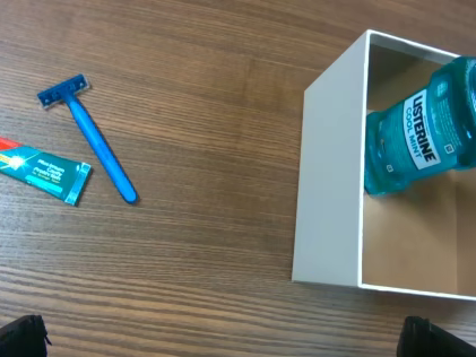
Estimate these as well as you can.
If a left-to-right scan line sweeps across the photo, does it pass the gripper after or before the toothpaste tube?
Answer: After
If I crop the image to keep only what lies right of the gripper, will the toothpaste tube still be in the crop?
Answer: No
